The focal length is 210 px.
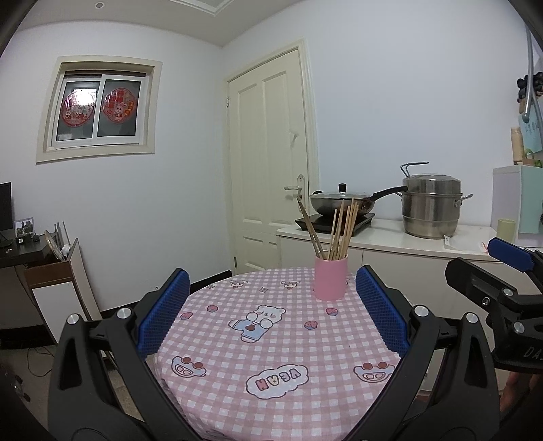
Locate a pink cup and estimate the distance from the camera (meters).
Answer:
(331,278), 0.450 meters

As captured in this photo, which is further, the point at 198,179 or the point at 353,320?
the point at 198,179

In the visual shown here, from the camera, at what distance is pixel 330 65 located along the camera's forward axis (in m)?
1.104

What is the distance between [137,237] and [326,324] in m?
1.524

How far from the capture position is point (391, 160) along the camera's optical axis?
98.2 centimetres

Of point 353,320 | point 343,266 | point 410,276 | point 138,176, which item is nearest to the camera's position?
point 353,320

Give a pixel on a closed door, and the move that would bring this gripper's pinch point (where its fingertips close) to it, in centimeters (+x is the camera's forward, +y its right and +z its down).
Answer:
(272,170), offset (141.6, -1.0, -32.5)

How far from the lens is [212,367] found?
0.258m

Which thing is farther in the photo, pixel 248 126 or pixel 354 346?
pixel 248 126

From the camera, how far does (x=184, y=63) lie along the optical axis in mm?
1488

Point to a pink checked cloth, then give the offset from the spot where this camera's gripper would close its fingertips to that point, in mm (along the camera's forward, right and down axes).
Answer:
[272, 353], offset (167, -2, 211)

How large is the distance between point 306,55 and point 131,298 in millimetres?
2277

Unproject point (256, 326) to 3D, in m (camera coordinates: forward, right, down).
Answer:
(0.376, -0.034, 0.237)

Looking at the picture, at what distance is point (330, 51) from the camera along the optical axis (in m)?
1.074

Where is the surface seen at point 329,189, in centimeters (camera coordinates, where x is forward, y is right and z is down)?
(125.8, 34.6, -12.4)

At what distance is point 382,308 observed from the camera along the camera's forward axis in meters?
0.077

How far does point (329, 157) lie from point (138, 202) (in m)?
1.404

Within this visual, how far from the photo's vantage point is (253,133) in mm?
1627

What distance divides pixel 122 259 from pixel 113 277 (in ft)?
0.579

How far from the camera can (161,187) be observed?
150.1cm
